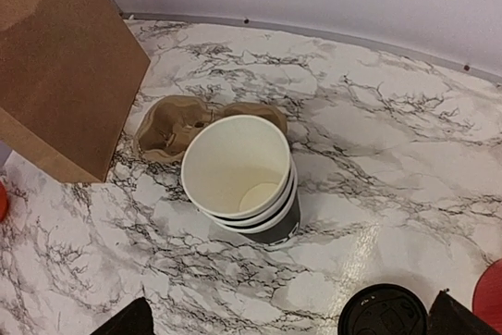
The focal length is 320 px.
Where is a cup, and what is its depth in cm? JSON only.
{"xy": [238, 176], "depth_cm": 31.5}
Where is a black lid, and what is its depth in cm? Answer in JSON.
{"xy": [383, 321], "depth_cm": 26.0}
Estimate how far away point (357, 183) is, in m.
0.368
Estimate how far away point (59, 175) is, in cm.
42.9
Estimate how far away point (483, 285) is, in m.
0.269
